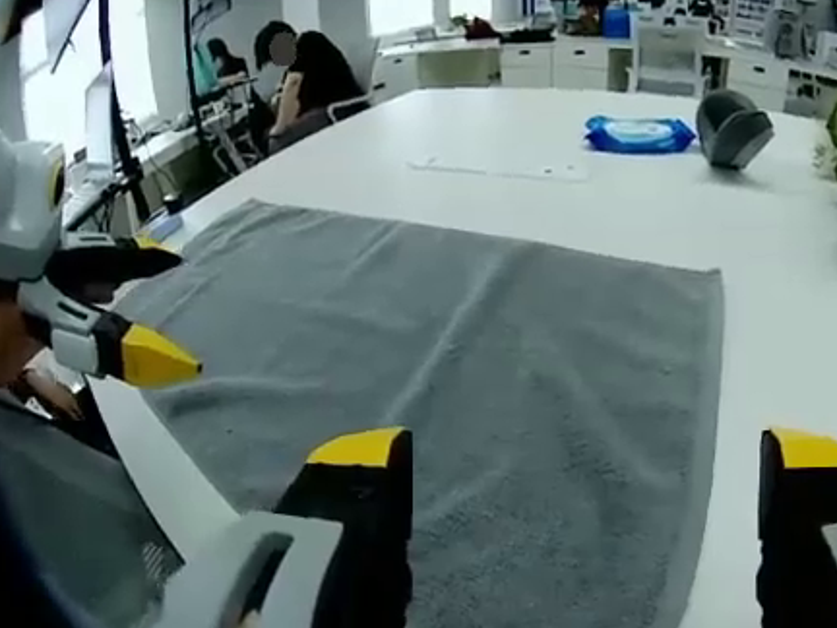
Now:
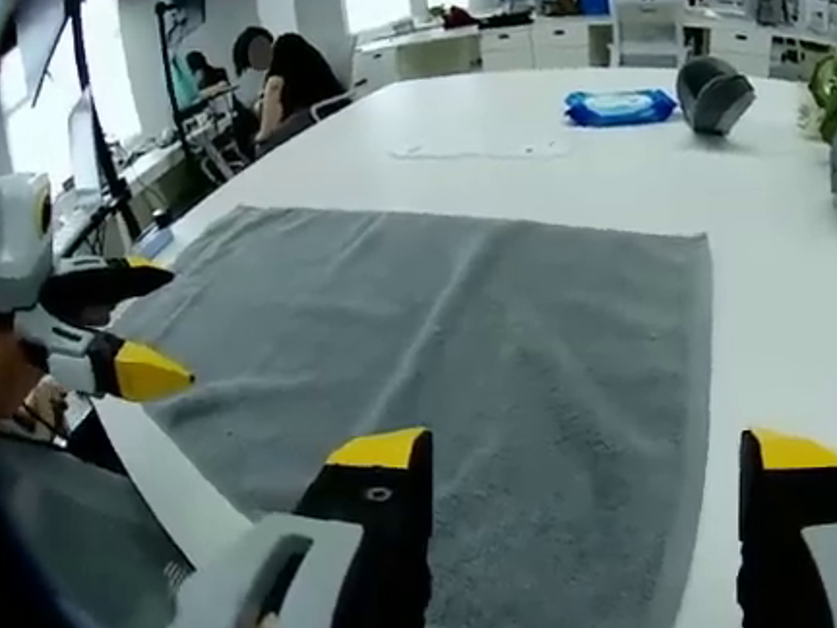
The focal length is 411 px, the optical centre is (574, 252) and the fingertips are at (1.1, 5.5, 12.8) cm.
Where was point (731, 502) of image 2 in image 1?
[746, 511]
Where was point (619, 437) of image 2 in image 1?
[628, 467]
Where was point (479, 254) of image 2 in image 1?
[496, 277]
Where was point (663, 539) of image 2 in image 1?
[664, 568]
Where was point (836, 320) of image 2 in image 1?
out of view
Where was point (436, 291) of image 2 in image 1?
[452, 307]
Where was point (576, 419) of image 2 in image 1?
[585, 447]
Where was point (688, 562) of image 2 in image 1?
[688, 590]
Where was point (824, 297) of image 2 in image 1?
[832, 338]
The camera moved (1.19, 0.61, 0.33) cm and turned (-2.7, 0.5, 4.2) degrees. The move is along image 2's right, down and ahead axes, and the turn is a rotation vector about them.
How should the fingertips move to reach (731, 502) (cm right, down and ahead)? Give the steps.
In image 1: (746, 511)
Lens distortion: too large to triangulate
Depth ≈ 17.1 cm
Right of the camera ≈ 8.0 cm
Down from the camera ≈ 12.9 cm
From the fingertips = (right, down, depth) − fingertips = (8.0, 12.9, 17.1) − (1.1, 5.5, 12.8) = (6.9, 7.4, 4.3) cm
Is that point where the fingertips would close? no
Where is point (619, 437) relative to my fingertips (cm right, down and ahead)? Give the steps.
In image 1: (628, 467)
Lens distortion: too large to triangulate
Depth ≈ 21.0 cm
Right of the camera ≈ 2.4 cm
Down from the camera ≈ 10.2 cm
From the fingertips = (right, down, depth) − fingertips = (2.4, 10.2, 21.0) − (1.1, 5.5, 12.8) = (1.3, 4.7, 8.2) cm
Is that point where the fingertips would close? no
